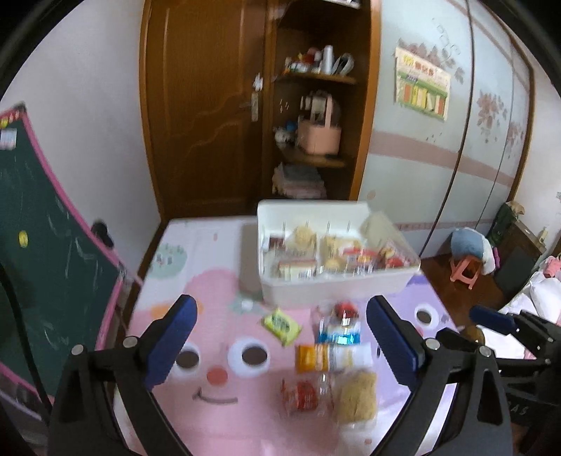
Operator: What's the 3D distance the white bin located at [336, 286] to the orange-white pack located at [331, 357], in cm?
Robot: 12.2 centimetres.
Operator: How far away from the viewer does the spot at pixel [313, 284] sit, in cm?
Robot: 34.1 centimetres.
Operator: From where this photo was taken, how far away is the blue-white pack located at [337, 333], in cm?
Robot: 31.9 centimetres.
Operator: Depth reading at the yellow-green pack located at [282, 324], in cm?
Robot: 34.3 centimetres.
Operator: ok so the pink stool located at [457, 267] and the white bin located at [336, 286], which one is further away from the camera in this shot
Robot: The pink stool.
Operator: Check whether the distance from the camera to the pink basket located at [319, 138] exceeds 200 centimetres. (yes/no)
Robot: No.
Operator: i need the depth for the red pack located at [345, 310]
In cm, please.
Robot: 34.7 centimetres.
